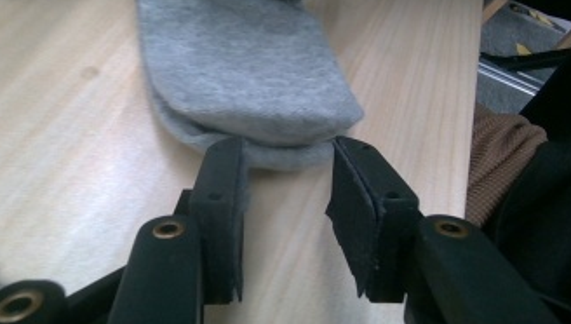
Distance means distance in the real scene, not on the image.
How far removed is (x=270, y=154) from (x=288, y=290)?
43mm

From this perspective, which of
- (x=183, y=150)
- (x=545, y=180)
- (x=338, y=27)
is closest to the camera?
(x=183, y=150)

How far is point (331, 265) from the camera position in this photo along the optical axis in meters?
0.128

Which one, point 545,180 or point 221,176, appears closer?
point 221,176

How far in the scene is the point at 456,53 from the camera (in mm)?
196

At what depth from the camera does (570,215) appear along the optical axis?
0.216 m

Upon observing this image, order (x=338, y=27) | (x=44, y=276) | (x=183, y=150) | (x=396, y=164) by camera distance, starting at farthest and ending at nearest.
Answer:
(x=338, y=27) > (x=396, y=164) > (x=183, y=150) > (x=44, y=276)

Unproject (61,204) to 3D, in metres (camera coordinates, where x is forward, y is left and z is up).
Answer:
(0.110, 0.069, -0.013)

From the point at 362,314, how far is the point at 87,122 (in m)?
0.111

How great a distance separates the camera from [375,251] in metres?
0.076

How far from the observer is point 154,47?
123 millimetres

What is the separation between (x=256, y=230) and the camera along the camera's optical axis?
0.412ft

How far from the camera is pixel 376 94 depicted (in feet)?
0.551

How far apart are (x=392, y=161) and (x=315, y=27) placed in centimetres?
6.1

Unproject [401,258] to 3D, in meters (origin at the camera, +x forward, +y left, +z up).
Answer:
(0.077, -0.022, -0.019)

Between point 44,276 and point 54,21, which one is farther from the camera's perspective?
point 54,21

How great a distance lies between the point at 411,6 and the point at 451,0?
0.030 m

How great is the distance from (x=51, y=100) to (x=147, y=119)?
0.033 metres

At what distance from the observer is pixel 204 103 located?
10.0cm

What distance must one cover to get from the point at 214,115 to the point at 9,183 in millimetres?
69

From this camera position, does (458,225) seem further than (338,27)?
No

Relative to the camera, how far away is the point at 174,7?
135 mm

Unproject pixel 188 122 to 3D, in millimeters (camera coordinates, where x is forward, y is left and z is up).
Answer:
(112, 29, 12)
